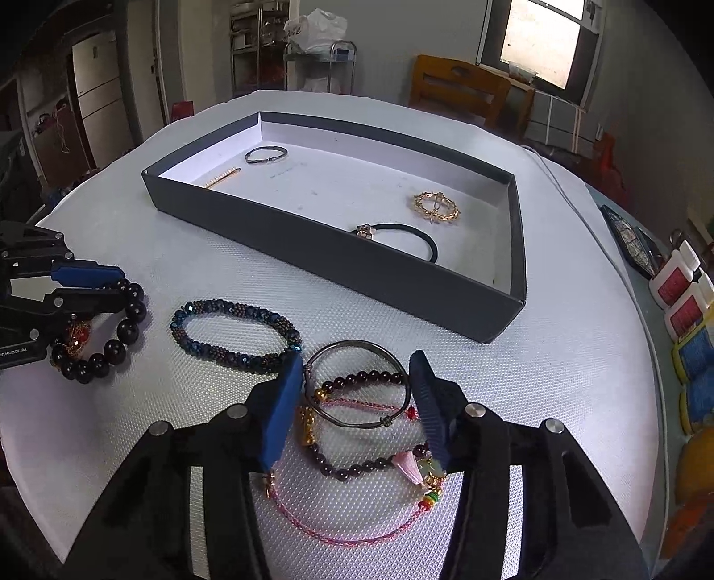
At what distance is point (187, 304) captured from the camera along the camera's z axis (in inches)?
5.40

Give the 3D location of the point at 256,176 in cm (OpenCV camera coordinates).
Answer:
(-9.3, -11.1, 23.4)

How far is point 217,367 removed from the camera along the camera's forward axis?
12.3 centimetres

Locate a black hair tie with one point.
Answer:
(402, 237)

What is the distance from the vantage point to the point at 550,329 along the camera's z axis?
15.4 centimetres

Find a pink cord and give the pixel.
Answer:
(347, 543)

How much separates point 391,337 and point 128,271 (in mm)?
195

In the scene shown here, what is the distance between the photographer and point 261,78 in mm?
1735

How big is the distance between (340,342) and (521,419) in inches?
4.26

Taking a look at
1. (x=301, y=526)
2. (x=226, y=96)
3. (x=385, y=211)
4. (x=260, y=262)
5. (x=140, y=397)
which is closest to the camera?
(x=301, y=526)

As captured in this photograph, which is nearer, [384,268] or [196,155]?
[384,268]

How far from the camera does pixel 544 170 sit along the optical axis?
1.168 ft

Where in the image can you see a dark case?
(632,241)

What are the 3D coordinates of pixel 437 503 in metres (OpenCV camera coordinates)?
(0.037, 0.093, 0.091)

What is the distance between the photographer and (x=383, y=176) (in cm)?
24.7

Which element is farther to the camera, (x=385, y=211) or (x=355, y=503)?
(x=385, y=211)

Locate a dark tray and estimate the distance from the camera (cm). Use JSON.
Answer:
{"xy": [402, 272], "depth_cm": 13.1}

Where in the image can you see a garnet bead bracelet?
(357, 469)

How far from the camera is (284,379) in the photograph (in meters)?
0.10

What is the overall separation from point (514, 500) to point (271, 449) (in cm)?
11.9

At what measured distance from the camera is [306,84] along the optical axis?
3.130 feet

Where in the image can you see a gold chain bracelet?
[436, 206]

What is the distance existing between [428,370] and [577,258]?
0.770ft
